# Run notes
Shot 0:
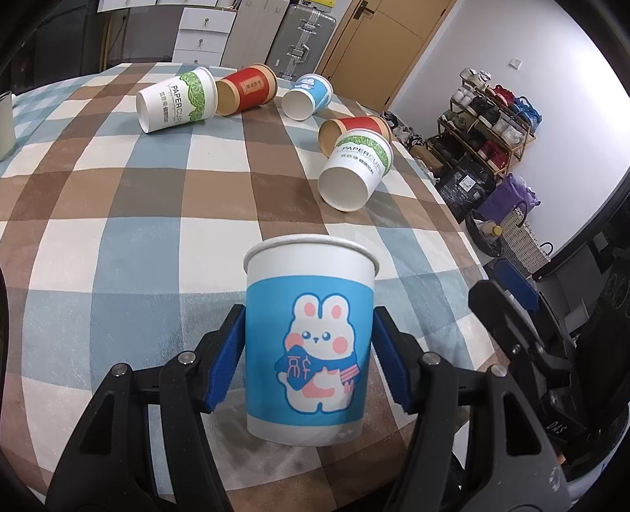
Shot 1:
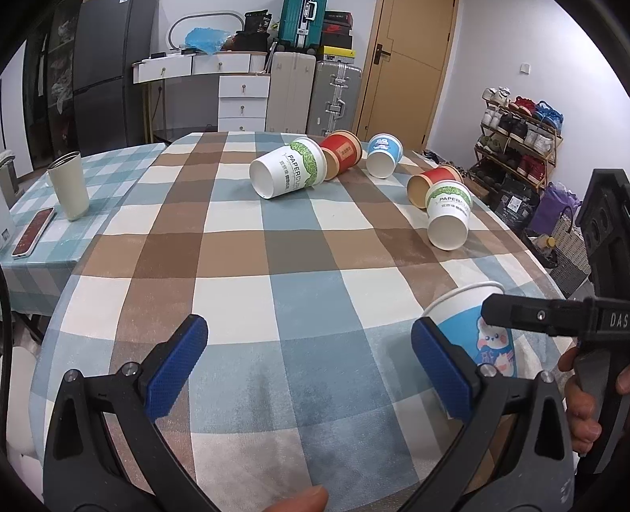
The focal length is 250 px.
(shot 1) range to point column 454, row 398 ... 6.2 centimeters
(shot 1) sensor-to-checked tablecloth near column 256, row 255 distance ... 25.2 centimeters
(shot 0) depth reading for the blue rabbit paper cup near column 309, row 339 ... 8.6 centimeters
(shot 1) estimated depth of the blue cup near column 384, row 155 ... 44.0 centimeters
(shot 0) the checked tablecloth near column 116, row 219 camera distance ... 16.0 centimeters
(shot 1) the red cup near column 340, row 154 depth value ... 39.3 centimeters
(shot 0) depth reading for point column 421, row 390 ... 6.5 centimeters
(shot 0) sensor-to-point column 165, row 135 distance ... 24.2 centimeters
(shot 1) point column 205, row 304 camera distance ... 19.6 centimeters
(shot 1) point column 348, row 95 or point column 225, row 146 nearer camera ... Point column 225, row 146
